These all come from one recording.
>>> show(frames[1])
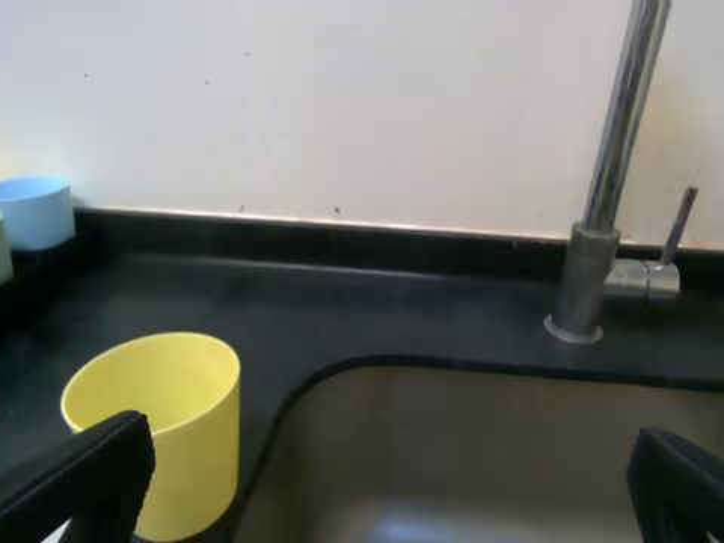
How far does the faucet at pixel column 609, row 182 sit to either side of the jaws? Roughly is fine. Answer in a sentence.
With respect to the gripper tips, the lateral displacement of the faucet at pixel column 609, row 182 is 15 cm to the right.
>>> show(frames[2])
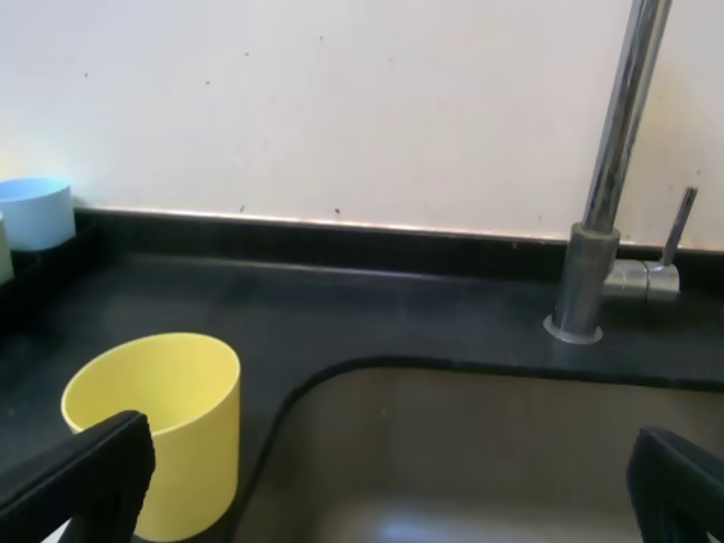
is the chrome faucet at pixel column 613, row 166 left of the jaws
no
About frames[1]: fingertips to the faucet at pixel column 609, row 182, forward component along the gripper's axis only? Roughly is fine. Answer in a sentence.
Ignoring sideways offset, the faucet at pixel column 609, row 182 is ahead of the fingertips along the approach axis by 28 cm.
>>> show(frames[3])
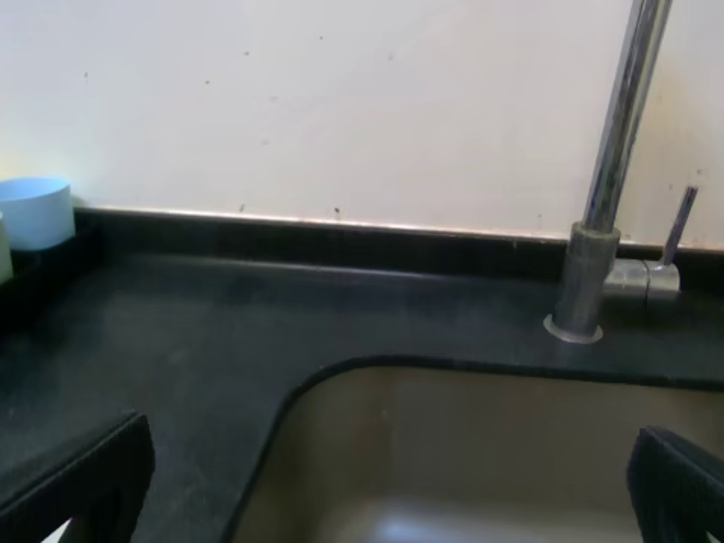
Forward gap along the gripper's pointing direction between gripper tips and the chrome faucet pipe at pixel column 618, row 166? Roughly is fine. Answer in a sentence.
Ignoring sideways offset, the chrome faucet pipe at pixel column 618, row 166 is ahead of the fingertips along the approach axis by 28 cm.
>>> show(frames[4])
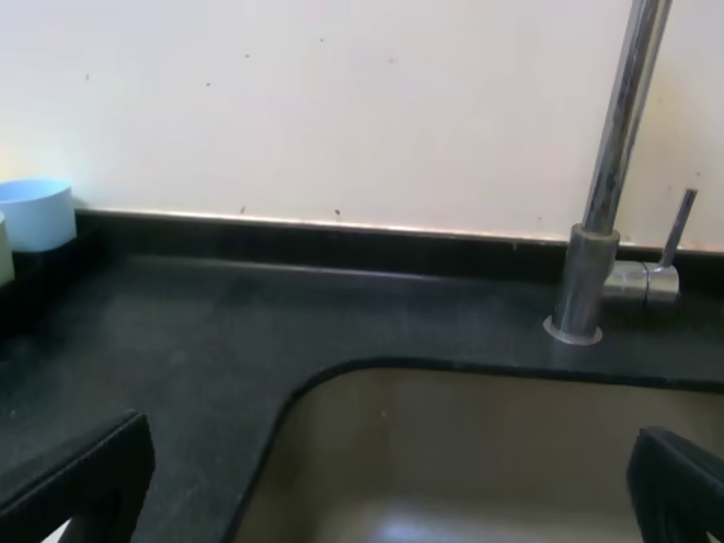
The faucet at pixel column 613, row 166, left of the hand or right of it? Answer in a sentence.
For alignment with the faucet at pixel column 613, row 166, the direction of travel is right.
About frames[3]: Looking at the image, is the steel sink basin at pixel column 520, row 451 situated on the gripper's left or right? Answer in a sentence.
To center on the steel sink basin at pixel column 520, row 451, the arm must translate right.
